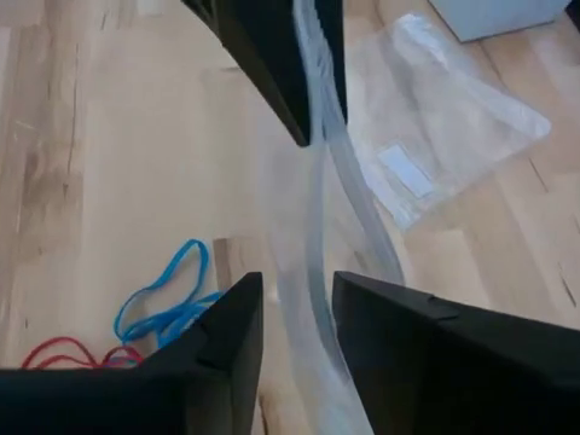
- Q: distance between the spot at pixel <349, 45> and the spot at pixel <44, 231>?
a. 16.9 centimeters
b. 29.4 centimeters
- b.
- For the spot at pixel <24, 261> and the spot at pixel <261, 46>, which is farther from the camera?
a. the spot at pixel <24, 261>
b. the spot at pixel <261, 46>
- a.
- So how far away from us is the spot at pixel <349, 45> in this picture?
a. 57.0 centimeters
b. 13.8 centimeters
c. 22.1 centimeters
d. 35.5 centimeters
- d.
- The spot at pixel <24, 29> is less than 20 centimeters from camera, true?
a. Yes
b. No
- b.
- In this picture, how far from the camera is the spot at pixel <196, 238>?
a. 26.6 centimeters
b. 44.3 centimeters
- a.
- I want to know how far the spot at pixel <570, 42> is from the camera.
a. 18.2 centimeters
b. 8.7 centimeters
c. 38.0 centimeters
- c.
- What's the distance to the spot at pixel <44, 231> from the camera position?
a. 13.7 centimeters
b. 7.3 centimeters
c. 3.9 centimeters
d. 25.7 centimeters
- d.
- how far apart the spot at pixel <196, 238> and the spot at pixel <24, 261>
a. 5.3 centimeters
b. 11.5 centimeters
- b.
